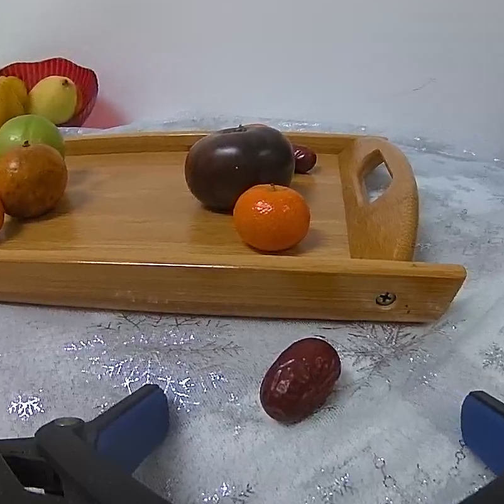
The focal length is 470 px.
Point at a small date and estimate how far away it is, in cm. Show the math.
Position in the image: (299, 382)
Opposite edges: (271, 417), (329, 344)
Size in the image = sqrt((329 - 271)**2 + (417 - 344)**2) = 93 px
True size ~ 3.1 cm
Depth = focal length * true size / size in the image = 470 * 3.1 / 93 = 15.7 cm
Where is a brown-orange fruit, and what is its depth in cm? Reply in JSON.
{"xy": [31, 172], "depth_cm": 24.2}
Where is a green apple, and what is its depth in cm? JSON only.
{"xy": [34, 129], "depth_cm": 28.0}
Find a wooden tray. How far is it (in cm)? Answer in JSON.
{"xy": [41, 260], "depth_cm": 17.9}
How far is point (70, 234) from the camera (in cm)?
24.6
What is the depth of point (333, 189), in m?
0.32
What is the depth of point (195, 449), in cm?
14.0
